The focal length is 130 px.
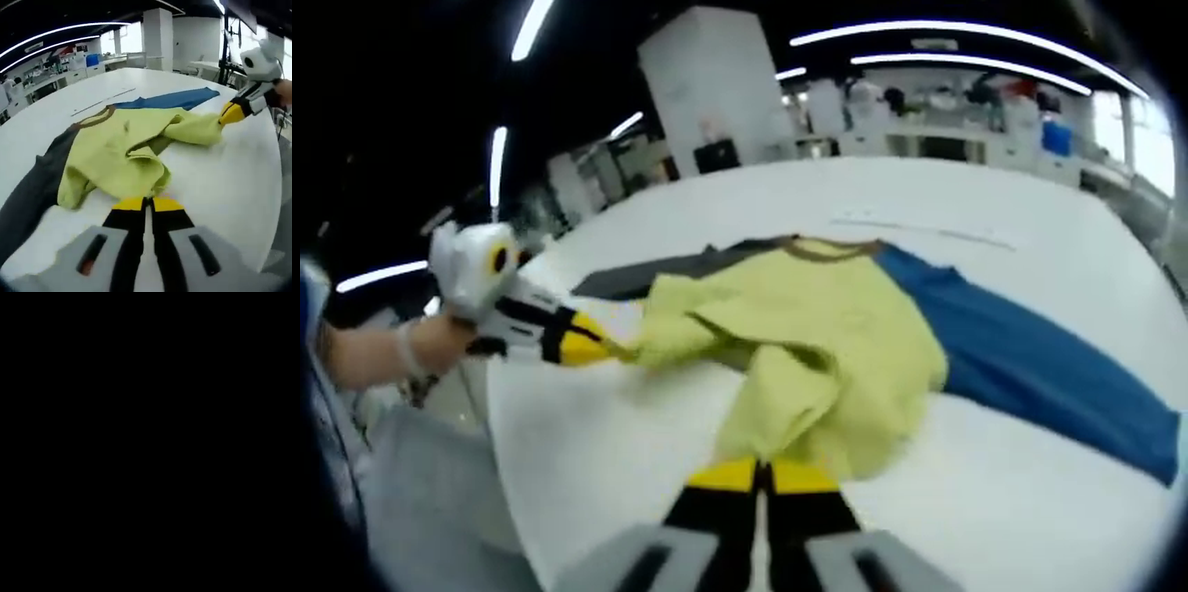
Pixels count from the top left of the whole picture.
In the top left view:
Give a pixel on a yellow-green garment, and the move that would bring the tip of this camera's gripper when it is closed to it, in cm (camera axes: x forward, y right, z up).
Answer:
[121, 152], offset (6.5, -3.4, 3.7)

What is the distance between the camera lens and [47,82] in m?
1.56

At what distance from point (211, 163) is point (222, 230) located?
11.8 centimetres

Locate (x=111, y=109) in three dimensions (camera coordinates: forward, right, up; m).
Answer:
(0.352, -0.102, 0.106)

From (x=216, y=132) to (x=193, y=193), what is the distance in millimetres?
117

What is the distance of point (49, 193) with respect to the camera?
0.498 feet

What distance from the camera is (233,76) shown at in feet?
4.80

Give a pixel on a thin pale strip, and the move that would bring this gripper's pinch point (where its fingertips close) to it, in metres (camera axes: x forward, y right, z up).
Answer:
(104, 100), offset (0.304, -0.151, 0.214)

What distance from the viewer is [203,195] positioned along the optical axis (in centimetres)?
15.9

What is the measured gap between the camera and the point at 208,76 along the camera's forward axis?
2031 mm

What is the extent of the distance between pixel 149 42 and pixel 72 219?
4.98m

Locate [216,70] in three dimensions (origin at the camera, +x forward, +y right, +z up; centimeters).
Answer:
(162.7, 118.5, 124.5)

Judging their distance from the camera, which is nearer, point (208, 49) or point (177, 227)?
point (177, 227)

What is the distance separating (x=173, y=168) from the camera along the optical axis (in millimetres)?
200

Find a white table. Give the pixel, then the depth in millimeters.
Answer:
(226, 183), 168 millimeters

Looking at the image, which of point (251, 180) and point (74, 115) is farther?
point (74, 115)

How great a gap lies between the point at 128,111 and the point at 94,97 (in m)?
0.23

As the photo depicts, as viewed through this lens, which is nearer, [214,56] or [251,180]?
[251,180]

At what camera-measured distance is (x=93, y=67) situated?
6.322 feet

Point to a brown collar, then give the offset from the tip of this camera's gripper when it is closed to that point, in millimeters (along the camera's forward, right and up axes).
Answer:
(94, 117), offset (198, -138, 125)

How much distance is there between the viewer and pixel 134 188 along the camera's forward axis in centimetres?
14.2
